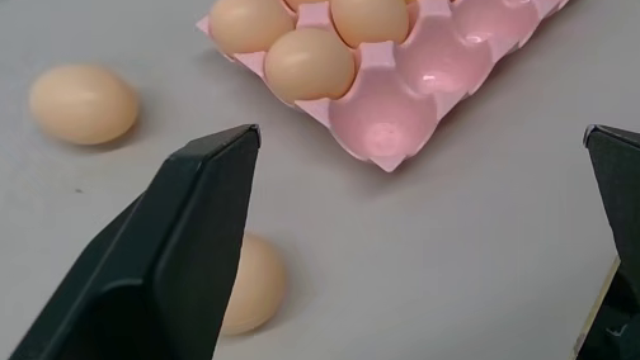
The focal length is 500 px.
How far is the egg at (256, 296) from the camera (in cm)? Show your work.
Real size: about 3.3 cm
Opposite edges: (248, 332), (269, 243)
Apparent size = sqrt((269 - 248)^2 + (332 - 243)^2) = 91 px
Depth = focal length * real size / apparent size = 500 * 3.3 / 91 = 18.1 cm
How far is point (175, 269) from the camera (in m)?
0.06
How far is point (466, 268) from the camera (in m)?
0.21
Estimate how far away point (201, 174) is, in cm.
7.4
